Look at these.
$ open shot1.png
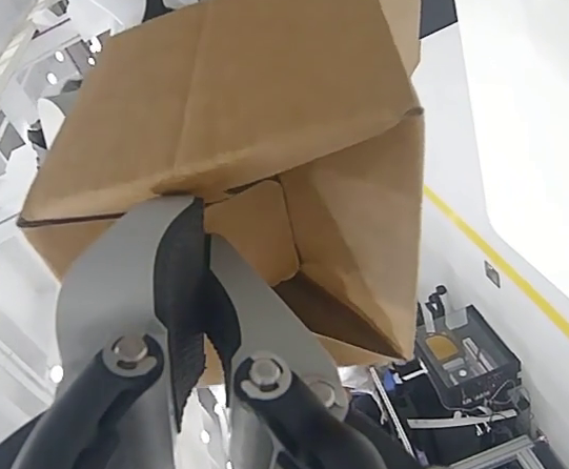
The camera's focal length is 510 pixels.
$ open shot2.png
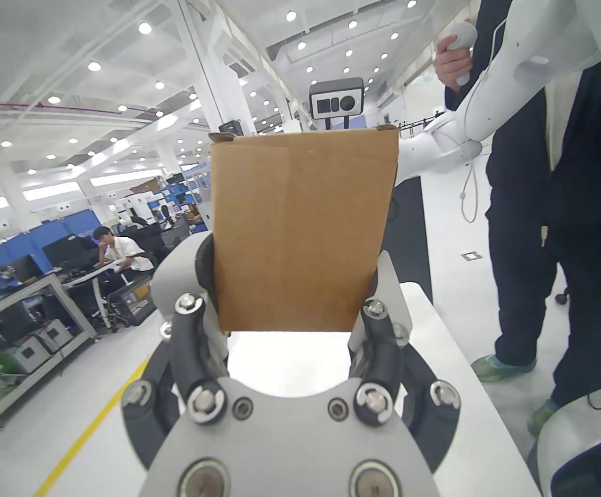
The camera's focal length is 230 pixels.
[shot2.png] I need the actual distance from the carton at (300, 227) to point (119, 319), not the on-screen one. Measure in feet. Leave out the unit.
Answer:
10.9
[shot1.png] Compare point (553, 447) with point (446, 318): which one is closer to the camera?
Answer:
point (553, 447)
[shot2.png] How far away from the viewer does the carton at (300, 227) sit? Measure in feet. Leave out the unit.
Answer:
0.3
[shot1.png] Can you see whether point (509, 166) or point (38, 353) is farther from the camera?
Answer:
point (38, 353)
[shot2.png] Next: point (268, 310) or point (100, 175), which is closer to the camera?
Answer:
point (268, 310)
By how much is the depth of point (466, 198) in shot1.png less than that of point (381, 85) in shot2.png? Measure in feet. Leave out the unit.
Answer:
13.7
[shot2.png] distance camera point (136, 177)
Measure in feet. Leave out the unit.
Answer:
21.3
